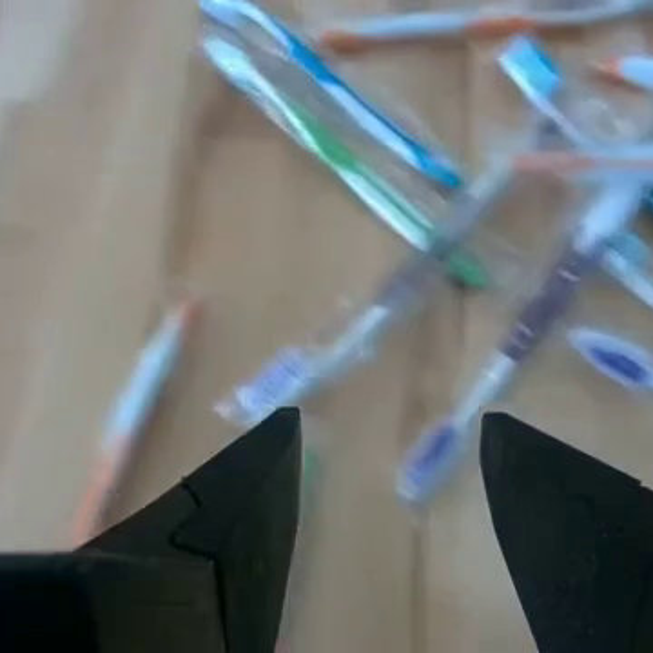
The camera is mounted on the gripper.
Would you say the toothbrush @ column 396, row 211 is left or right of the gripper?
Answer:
right
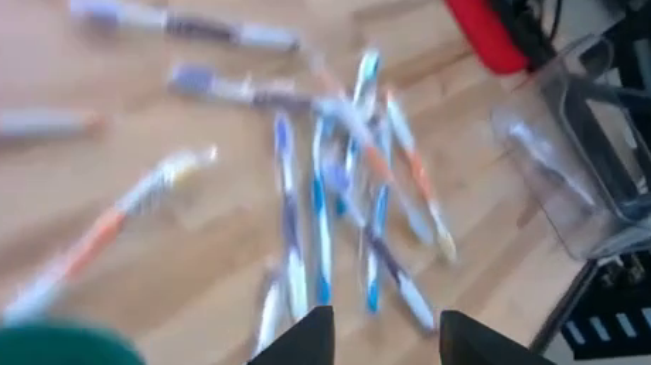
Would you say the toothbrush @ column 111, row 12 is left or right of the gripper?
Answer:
left
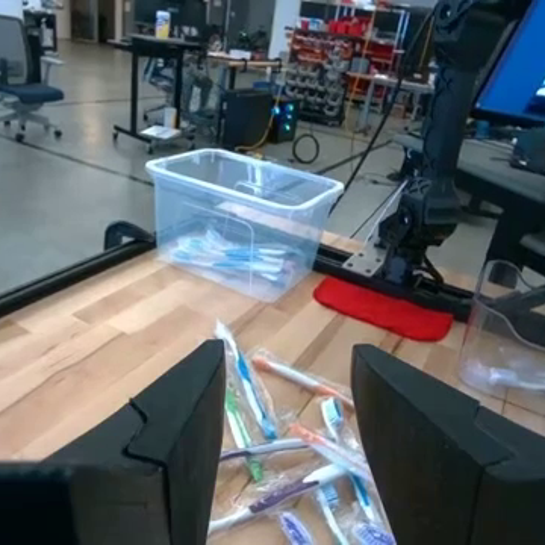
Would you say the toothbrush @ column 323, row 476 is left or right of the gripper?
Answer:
right
